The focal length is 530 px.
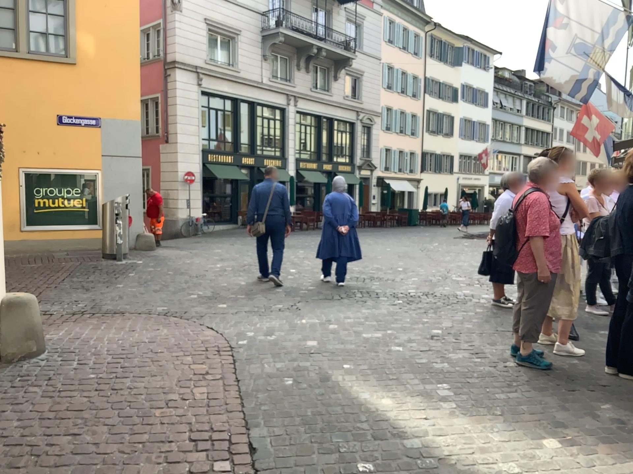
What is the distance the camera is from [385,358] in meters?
4.18

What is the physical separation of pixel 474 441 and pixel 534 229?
173 centimetres

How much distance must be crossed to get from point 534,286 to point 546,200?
646 millimetres

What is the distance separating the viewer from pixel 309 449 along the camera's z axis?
2789 millimetres

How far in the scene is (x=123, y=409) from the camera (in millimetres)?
3229

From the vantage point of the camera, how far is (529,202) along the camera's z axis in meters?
3.87

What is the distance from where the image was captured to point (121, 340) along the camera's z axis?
180 inches

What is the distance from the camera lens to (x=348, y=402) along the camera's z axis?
11.0 feet

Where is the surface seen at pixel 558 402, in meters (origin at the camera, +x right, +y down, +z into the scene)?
(1.54, 1.03, 3.30)

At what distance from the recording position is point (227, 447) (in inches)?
111

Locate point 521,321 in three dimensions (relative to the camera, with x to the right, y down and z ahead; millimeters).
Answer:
(1611, 642, 4062)

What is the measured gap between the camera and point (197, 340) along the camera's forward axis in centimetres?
467

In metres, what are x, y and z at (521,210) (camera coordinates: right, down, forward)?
(1.57, -0.20, 3.95)

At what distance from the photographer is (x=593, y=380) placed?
12.0 ft

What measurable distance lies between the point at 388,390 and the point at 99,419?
1806 millimetres

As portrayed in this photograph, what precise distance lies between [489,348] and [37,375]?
344 centimetres
